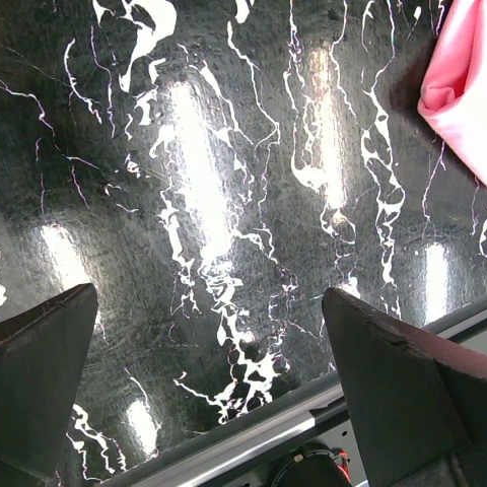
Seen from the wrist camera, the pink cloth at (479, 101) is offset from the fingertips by 18.6 centimetres to the right.
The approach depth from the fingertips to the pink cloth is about 17.5 centimetres.
